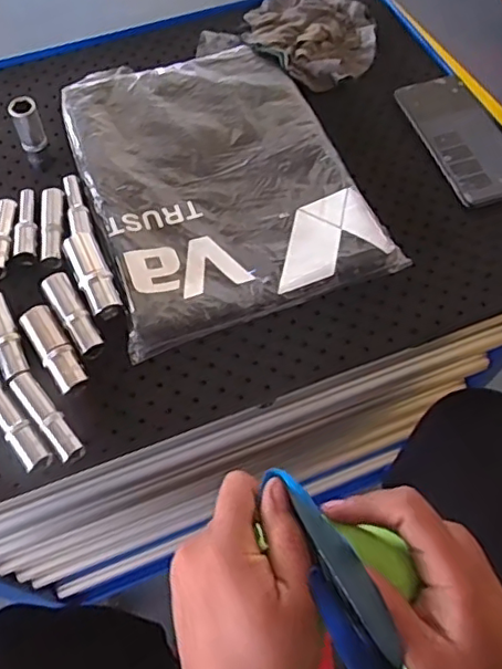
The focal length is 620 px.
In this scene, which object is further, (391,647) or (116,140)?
(116,140)

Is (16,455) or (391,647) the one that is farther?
(16,455)

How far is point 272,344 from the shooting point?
20.54 inches

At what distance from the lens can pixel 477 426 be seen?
2.094 feet

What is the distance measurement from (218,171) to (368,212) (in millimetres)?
149

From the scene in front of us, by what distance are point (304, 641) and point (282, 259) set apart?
300 millimetres

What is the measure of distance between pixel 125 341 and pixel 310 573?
0.25 meters

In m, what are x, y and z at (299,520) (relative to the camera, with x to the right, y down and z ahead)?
(0.024, 0.096, 0.351)

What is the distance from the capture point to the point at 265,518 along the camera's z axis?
35.2 centimetres

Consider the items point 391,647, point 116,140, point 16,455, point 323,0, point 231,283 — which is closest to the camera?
point 391,647

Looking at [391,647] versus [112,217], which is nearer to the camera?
[391,647]

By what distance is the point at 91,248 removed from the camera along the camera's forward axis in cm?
52.8

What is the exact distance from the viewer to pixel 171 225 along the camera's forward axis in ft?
1.81

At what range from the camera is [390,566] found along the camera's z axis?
1.164 feet

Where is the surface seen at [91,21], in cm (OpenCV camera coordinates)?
(-60.7, -118.7, 216.1)

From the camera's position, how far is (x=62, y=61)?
2.168 ft

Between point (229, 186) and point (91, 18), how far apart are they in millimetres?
1984

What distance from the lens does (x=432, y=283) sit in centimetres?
55.3

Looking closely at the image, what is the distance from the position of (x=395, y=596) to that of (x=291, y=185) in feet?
1.18

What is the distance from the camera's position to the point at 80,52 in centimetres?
67.4

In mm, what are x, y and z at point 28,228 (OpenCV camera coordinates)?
(-204, -98, 542)

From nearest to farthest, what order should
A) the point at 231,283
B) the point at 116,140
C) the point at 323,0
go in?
the point at 231,283
the point at 116,140
the point at 323,0

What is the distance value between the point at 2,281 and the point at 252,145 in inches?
10.65
